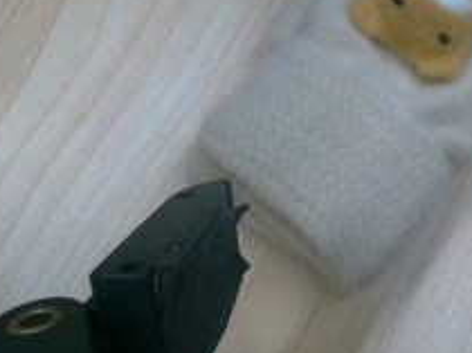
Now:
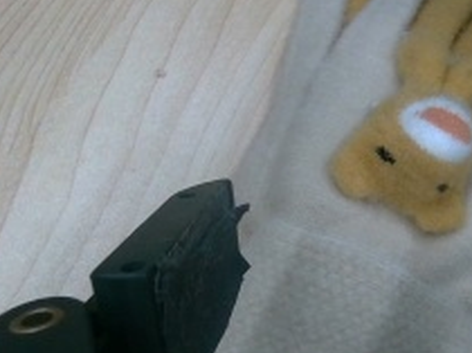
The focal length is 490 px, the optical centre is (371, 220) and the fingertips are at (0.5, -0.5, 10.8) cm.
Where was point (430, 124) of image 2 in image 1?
out of view
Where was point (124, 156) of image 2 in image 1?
[150, 8]
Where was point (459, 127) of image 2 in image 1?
out of view
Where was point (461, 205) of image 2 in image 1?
[460, 62]
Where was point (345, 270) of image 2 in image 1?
[346, 82]
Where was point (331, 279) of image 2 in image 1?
[335, 91]
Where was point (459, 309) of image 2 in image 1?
[438, 149]
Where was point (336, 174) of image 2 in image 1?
[353, 10]
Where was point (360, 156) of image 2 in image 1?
out of view
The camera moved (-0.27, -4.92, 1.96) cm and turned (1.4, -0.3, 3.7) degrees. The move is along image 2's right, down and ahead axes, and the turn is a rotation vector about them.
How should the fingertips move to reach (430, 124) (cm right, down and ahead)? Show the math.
In image 1: out of view, so can't triangulate
Depth ≈ 13.2 cm
Right of the camera = (x − centre x) × depth ÷ focal length = (430 − 371) × 13.2 ÷ 490 = 1.6 cm
Down from the camera = (y − centre y) × depth ÷ focal length = (124 − 220) × 13.2 ÷ 490 = -2.6 cm
Offset = (right, down, depth) − fingertips = (1.6, -2.6, 13.2) − (0.5, -0.5, 10.8) = (1.1, -2.1, 2.4) cm
Between the fingers? no
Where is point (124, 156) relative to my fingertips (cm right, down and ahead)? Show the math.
In image 1: (150, 8)
Lens distortion: small
Corrected for the turn = (150, 8) rotated by (-1.4, 0.3, -3.7) degrees = (143, 37)
Disparity in y = 37 − 156 = -119 px
Pixels from centre = 37 − 220 = -183 px
Depth = (focal length × move down − pixels from centre × move ahead) ÷ disparity = (490 × (-4.92) − (-183) × 1.96) ÷ (-119) = (-2410.8 − (-358.68)) ÷ (-119) = -2052.12 ÷ (-119) = 17.2 cm
Right of the camera = (x − centre x) × depth ÷ focal length = (124 − 371) × 17.2 ÷ 490 = -8.7 cm
Down from the camera = (y − centre y) × depth ÷ focal length = (156 − 220) × 17.2 ÷ 490 = -2.2 cm
Offset = (right, down, depth) − fingertips = (-8.7, -2.2, 17.2) − (0.5, -0.5, 10.8) = (-9.2, -1.7, 6.4) cm
Between the fingers? no
